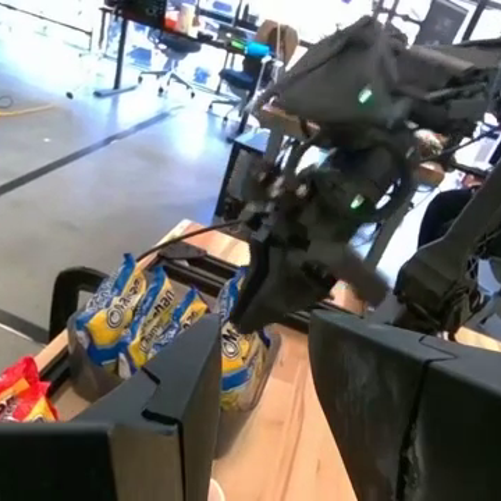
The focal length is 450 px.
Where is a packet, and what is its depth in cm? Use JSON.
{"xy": [152, 319], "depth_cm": 46.7}
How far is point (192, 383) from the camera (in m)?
0.068
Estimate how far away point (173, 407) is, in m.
0.061
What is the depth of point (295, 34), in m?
4.145
